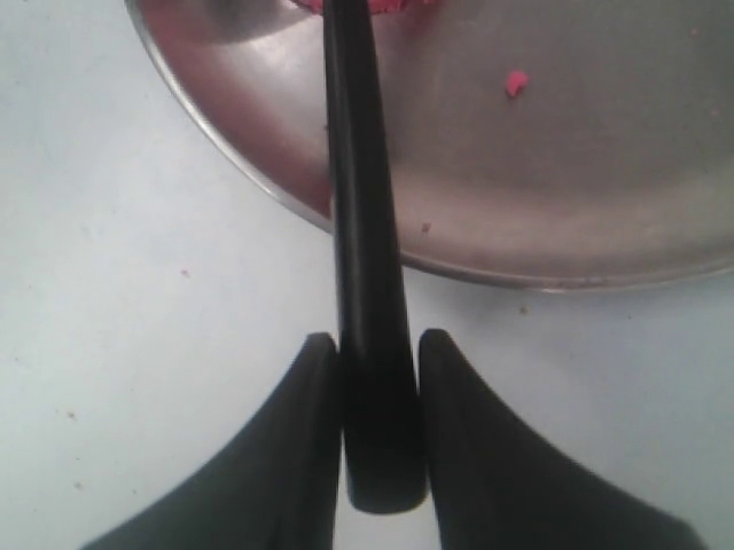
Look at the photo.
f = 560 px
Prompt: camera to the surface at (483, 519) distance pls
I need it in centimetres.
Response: Approximately 6.2 cm

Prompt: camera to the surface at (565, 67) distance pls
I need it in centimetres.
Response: Approximately 16.6 cm

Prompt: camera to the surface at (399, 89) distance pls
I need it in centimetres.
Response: Approximately 17.3 cm

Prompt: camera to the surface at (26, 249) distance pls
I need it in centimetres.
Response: Approximately 19.7 cm

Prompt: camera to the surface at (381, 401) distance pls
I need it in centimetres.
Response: Approximately 10.1 cm

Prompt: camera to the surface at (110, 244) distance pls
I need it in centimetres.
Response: Approximately 19.1 cm

